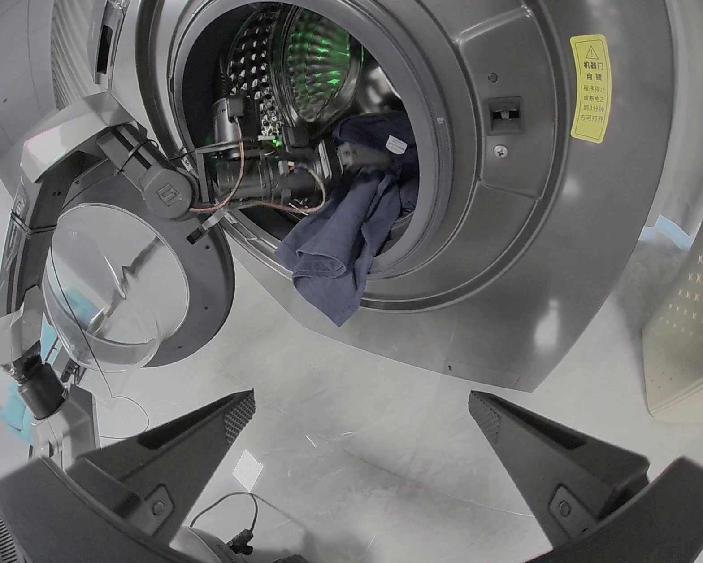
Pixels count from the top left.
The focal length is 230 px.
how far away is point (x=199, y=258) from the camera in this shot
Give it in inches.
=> About 13.4 in
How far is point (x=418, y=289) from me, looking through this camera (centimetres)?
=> About 25.7 cm
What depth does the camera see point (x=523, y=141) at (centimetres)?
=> About 9.7 cm
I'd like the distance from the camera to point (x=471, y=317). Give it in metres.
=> About 0.242 m
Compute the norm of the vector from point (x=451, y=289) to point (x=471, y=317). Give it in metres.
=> About 0.049 m
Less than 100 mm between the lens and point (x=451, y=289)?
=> No
